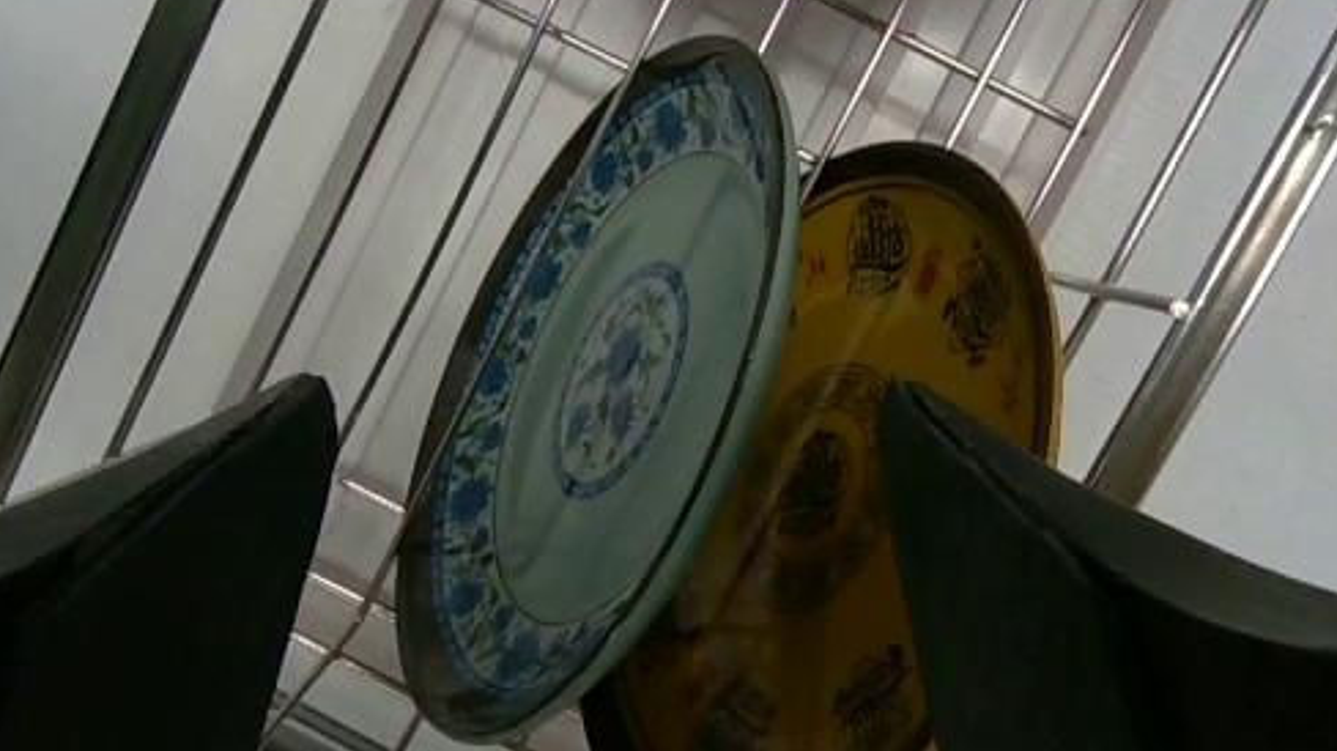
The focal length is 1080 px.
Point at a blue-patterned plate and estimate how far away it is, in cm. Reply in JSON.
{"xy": [584, 470], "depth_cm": 23.2}
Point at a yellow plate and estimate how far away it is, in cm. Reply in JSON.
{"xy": [754, 730], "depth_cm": 21.4}
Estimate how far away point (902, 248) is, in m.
0.23
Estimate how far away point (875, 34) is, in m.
0.30
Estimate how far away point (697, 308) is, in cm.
21.6
